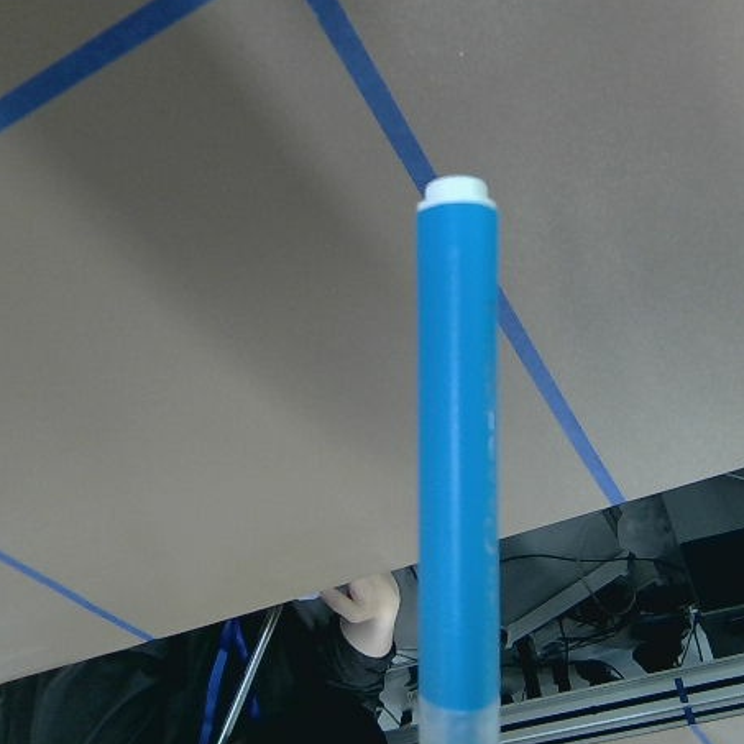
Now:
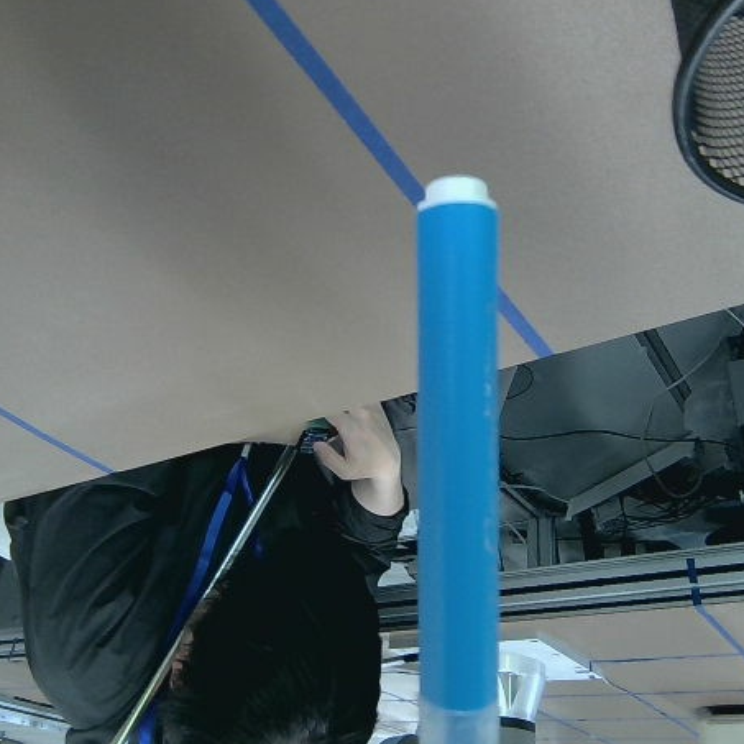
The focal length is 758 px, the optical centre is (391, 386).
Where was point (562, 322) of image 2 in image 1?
[641, 474]
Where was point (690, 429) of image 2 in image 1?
[623, 548]
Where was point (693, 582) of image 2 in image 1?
[684, 701]
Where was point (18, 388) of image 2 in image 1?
[86, 560]
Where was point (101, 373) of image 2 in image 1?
[181, 540]
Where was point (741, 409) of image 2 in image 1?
[678, 528]
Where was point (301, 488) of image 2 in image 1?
[287, 637]
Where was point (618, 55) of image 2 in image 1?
[732, 269]
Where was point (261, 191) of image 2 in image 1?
[405, 374]
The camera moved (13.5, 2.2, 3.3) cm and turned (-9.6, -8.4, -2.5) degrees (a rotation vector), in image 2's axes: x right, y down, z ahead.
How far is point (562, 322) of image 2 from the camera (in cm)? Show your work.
Match in image 1: (641, 474)
Lens distortion: small
With the camera's turn undone = (641, 474) rotated by (9.6, 8.4, 2.5) degrees = (768, 362)
Parallax in x = 768 - 562 = 206 px
Pixels from centre = 768 - 391 = 377 px
Depth = (focal length · move right - pixels from centre · move ahead) / parallax = (758 · 13.5 - 377 · 3.3) / 206 = (10233 - 1244.1) / 206 = 8988.9 / 206 = 43.6 cm
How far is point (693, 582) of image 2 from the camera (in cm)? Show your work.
Match in image 1: (684, 701)
Lens distortion: small
With the camera's turn undone = (684, 701) rotated by (9.6, 8.4, 2.5) degrees = (787, 591)
Parallax in x = 787 - 693 = 94 px
Pixels from centre = 787 - 391 = 396 px
Depth = (focal length · move right - pixels from centre · move ahead) / parallax = (758 · 13.5 - 396 · 3.3) / 94 = (10233 - 1306.8) / 94 = 8926.2 / 94 = 95.0 cm
